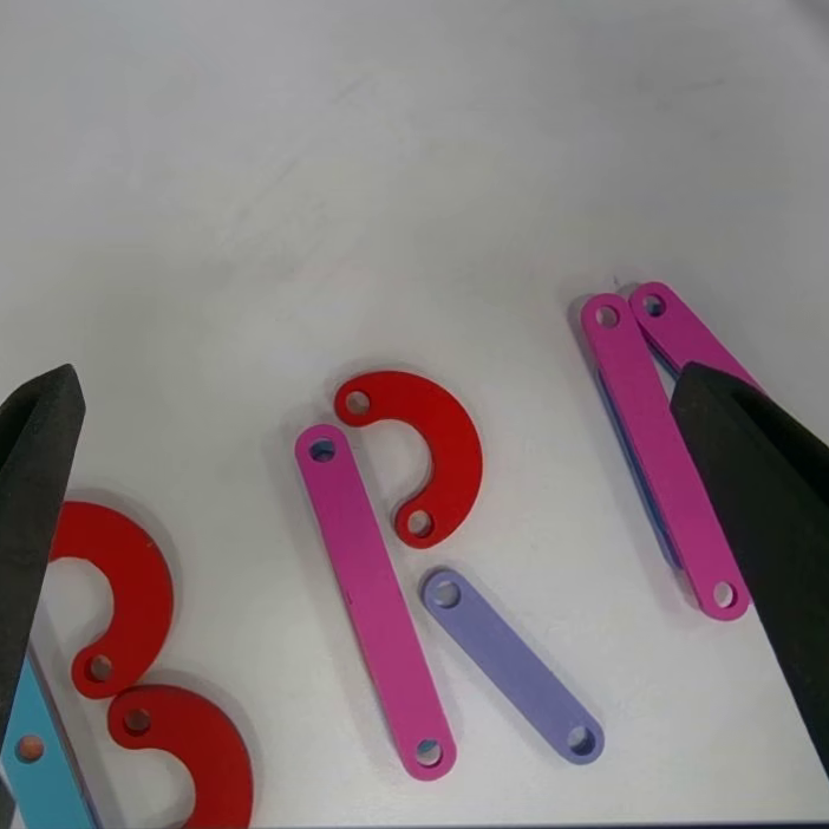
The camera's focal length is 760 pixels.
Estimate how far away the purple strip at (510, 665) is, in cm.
27.7
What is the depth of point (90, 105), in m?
0.307
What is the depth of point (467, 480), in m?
0.285
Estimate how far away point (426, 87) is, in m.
0.317
